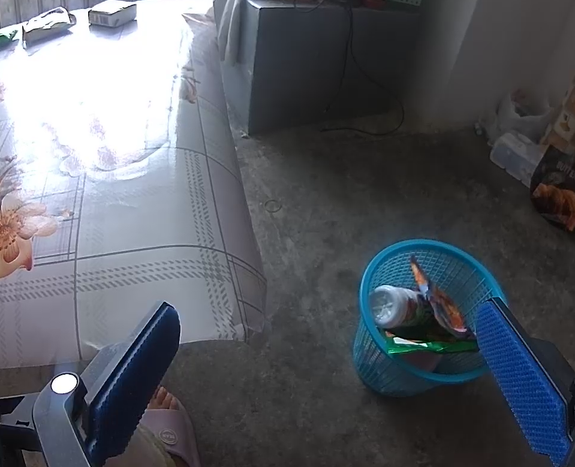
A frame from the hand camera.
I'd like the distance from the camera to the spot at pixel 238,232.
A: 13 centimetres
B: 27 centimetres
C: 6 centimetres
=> B: 27 centimetres
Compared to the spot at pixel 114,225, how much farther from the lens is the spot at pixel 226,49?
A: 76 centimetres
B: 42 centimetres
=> A: 76 centimetres
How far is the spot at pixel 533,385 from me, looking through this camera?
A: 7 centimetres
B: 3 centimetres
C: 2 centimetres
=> A: 7 centimetres
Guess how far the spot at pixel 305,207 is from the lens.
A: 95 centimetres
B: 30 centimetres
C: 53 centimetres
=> A: 95 centimetres
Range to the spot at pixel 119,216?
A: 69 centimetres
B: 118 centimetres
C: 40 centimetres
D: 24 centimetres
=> D: 24 centimetres
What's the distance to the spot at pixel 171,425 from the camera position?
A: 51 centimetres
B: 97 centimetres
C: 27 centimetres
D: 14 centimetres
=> A: 51 centimetres
